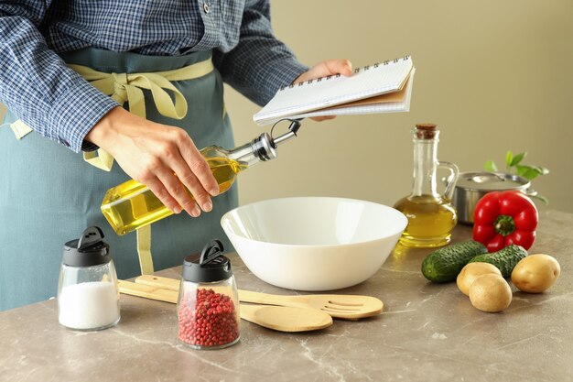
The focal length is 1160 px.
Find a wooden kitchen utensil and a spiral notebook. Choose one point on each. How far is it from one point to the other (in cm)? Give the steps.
Wooden kitchen utensil: at (298, 300), depth ~ 133.3 cm
Spiral notebook: at (346, 92), depth ~ 135.6 cm
Offset in the image plane ~ 24.8 cm
Depth offset = 135.6 - 133.3 = 2.3 cm
Straight-line distance = sqrt(offset in the image plane**2 + depth offset**2) = sqrt(24.8**2 + 2.3**2) = 24.9 cm
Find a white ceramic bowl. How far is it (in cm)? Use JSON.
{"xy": [314, 239], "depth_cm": 153.5}
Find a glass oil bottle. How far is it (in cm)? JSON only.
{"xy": [222, 166], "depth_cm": 138.1}
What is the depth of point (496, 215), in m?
1.571
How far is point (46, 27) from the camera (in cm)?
152.4
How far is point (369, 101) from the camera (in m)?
1.346
